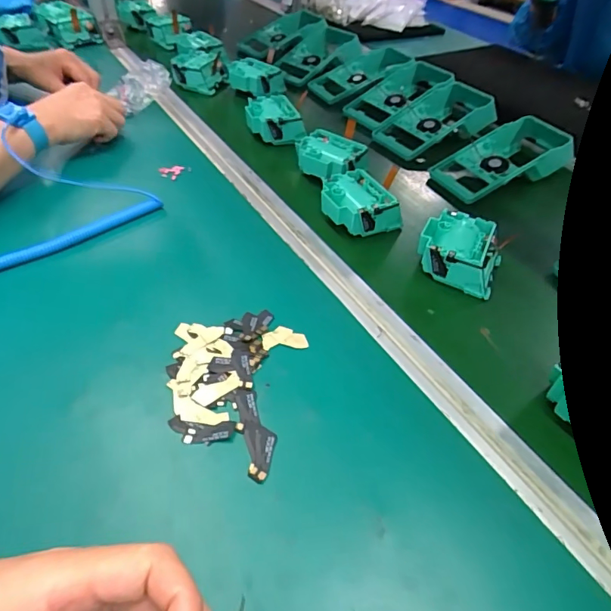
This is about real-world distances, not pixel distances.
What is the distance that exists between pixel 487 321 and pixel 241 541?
0.946 feet

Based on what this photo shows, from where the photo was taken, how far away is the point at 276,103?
2.154 ft

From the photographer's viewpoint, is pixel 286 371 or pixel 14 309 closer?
pixel 286 371

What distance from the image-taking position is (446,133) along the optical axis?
2.151ft

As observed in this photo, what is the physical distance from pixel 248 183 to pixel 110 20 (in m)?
0.594

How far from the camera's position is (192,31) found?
2.848ft

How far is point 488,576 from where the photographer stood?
270 millimetres

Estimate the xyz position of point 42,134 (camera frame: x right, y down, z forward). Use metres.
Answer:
(-0.297, -0.193, 0.514)

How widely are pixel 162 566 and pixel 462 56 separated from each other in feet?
3.497

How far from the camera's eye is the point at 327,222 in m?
0.519

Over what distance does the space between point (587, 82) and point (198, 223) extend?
80.6 centimetres

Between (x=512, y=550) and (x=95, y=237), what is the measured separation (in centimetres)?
45.0

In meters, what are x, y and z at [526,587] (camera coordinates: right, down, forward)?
(0.130, 0.166, 0.267)

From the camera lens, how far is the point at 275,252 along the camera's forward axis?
1.554 feet

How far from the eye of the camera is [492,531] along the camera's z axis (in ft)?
0.943

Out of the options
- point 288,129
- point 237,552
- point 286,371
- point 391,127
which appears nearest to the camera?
point 237,552

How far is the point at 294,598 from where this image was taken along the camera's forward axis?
25.4cm

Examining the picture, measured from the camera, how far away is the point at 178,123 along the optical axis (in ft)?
2.206

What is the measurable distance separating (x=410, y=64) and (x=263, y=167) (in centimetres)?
36.0

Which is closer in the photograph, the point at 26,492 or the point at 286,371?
the point at 26,492

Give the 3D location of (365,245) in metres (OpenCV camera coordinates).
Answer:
(0.067, -0.067, 0.506)

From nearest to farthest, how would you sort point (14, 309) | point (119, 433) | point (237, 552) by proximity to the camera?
point (237, 552)
point (119, 433)
point (14, 309)
